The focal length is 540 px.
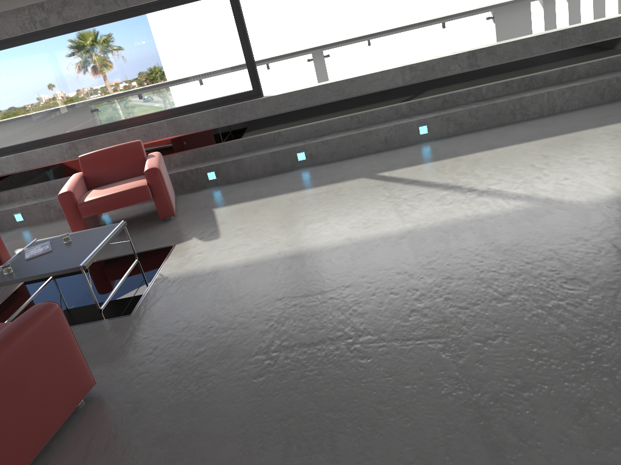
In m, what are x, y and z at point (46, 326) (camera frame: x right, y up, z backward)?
(-1.50, -0.53, -3.06)

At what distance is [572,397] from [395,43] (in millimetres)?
7987

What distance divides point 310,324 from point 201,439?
1.08 metres

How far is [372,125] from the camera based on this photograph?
7368 millimetres

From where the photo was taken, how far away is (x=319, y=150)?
23.7 feet

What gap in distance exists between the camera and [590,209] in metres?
4.22

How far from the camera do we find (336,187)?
6144mm

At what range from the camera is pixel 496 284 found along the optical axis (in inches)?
138

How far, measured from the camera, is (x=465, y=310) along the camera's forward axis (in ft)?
10.9

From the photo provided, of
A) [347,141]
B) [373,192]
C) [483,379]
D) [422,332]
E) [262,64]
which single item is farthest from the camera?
[262,64]

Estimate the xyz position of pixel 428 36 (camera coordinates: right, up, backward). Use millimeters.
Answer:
(2041, 3405, -9306)

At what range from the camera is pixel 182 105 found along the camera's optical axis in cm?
759

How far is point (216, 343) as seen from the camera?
362 cm

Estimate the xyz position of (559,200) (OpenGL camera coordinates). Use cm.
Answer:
(208, 27, -450)

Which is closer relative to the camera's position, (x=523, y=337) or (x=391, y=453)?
(x=391, y=453)

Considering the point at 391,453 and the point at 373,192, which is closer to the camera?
the point at 391,453

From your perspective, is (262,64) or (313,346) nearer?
(313,346)

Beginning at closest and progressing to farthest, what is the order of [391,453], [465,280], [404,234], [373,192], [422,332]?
1. [391,453]
2. [422,332]
3. [465,280]
4. [404,234]
5. [373,192]

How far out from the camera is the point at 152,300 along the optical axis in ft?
14.7

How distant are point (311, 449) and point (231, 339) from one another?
1.24m

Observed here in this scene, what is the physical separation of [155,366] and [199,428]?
801 millimetres

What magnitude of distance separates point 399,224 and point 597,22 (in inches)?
176

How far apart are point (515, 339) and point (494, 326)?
0.17m
